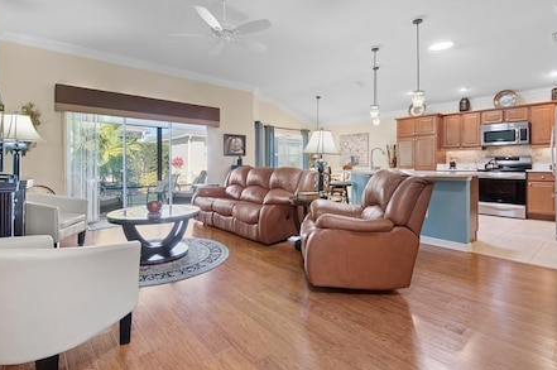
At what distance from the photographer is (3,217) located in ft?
5.73

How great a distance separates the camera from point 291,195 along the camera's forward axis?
154 inches

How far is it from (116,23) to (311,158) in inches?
254

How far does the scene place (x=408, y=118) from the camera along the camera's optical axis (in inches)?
284

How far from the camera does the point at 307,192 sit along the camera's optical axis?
3455mm

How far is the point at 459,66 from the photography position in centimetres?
541

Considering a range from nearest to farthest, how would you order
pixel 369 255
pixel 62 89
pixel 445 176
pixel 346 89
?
pixel 369 255 → pixel 445 176 → pixel 62 89 → pixel 346 89

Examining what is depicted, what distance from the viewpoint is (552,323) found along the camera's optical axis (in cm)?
194

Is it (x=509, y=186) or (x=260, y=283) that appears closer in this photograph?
(x=260, y=283)

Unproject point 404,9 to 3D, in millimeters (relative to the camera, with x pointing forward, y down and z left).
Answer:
(3609, -2152, -1534)

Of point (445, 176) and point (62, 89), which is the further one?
point (62, 89)

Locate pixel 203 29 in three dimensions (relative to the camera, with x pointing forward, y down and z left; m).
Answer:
(4.01, -2.17, 1.05)

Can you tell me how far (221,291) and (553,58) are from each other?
247 inches

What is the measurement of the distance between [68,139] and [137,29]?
203 centimetres

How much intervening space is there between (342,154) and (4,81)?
7838mm

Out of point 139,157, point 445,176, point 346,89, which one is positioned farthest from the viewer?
point 346,89

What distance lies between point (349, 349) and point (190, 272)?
1.65 metres

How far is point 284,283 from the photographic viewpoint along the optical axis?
2546 millimetres

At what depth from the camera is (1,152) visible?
3.22 meters

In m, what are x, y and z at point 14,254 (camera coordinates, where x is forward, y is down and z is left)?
(1.15, 0.28, 1.06)

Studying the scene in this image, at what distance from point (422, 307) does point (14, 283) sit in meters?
2.36

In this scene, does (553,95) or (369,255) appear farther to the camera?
(553,95)

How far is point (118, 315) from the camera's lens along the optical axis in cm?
152
